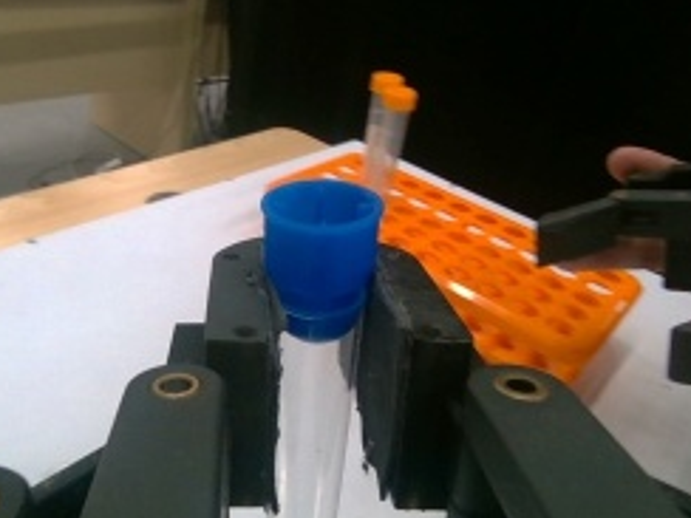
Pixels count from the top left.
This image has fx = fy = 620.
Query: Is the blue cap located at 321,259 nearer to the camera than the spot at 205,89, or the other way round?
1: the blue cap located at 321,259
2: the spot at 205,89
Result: 1
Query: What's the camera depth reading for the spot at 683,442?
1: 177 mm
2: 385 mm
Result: 2
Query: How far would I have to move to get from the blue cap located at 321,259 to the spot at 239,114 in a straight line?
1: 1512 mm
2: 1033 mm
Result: 1
